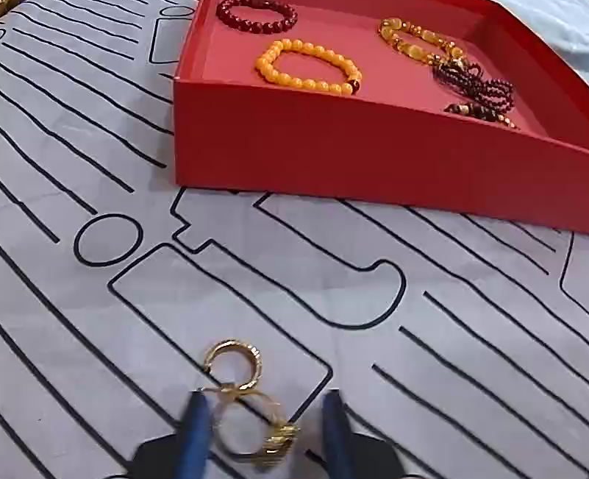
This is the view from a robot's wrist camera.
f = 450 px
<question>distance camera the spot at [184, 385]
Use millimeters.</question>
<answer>It's about 126 millimeters away.</answer>
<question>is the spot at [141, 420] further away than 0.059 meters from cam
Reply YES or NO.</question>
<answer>YES</answer>
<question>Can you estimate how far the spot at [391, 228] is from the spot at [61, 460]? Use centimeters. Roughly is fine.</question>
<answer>Around 15 centimeters.</answer>
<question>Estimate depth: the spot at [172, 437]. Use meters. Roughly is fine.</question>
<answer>Depth: 0.09 meters.</answer>
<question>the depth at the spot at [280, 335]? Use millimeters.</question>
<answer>143 millimeters from the camera.</answer>
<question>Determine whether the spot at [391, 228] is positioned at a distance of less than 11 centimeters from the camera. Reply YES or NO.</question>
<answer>NO</answer>
